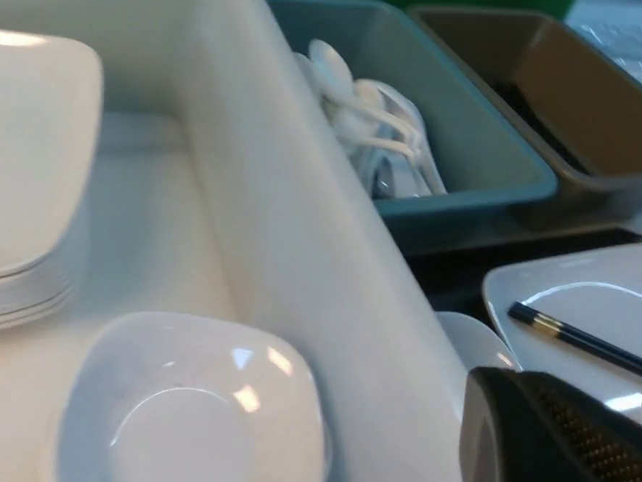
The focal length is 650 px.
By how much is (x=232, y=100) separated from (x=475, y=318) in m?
0.256

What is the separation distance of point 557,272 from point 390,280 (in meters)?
0.317

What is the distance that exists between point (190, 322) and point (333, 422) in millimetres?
91

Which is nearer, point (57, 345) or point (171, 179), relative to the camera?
point (57, 345)

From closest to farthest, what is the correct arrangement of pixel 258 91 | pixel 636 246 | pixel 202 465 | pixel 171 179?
pixel 202 465 < pixel 258 91 < pixel 171 179 < pixel 636 246

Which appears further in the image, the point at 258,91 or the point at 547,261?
the point at 547,261

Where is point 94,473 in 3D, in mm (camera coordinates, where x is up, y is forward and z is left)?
(-106, 293, 103)

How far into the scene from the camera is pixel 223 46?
0.504m

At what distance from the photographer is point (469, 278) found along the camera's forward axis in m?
0.568

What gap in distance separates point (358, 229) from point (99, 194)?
0.250 meters

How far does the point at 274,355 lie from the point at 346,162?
11.8 cm

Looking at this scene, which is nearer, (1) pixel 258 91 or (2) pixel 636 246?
(1) pixel 258 91

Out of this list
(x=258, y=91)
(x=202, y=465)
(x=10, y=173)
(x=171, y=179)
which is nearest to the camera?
(x=202, y=465)

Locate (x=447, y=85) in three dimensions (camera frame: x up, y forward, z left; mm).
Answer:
(149, 640, -120)

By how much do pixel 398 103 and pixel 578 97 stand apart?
0.314 meters

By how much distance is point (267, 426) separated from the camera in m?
0.344

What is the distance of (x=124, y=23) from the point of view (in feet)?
1.717

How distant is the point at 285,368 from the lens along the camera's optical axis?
0.346m

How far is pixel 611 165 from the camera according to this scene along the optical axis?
75.6 centimetres

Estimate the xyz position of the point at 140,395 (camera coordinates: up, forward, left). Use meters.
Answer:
(-0.080, 0.334, 0.093)

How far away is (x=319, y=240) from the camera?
14.37 inches

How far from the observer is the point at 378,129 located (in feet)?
1.755

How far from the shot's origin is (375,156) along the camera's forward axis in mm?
520
